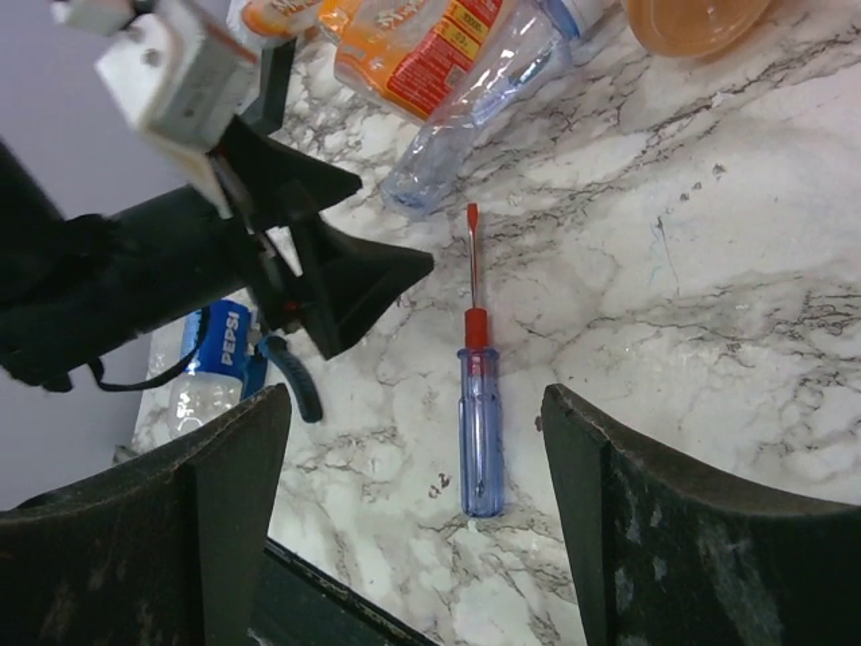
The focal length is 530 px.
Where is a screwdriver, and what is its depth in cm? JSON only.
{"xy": [480, 405], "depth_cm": 30.2}
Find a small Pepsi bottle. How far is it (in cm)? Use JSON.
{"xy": [209, 370], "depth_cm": 50.0}
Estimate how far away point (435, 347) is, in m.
0.36
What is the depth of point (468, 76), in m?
0.35
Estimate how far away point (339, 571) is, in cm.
38.2
